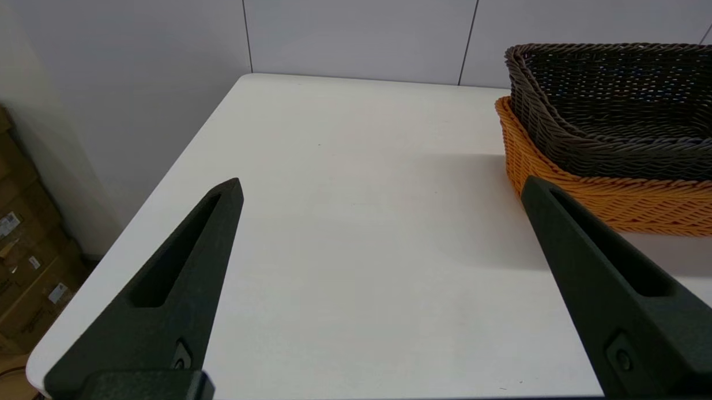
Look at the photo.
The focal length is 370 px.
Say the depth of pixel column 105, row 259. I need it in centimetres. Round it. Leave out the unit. 33
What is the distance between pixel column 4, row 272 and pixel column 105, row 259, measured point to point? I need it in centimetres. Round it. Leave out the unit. 90
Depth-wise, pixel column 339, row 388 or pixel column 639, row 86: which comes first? pixel column 339, row 388
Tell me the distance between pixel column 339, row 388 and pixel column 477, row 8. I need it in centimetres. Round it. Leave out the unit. 62
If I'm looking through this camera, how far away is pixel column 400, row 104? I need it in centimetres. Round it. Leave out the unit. 64
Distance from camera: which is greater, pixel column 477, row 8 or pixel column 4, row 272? pixel column 4, row 272
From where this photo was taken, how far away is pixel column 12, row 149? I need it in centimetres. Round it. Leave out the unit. 91
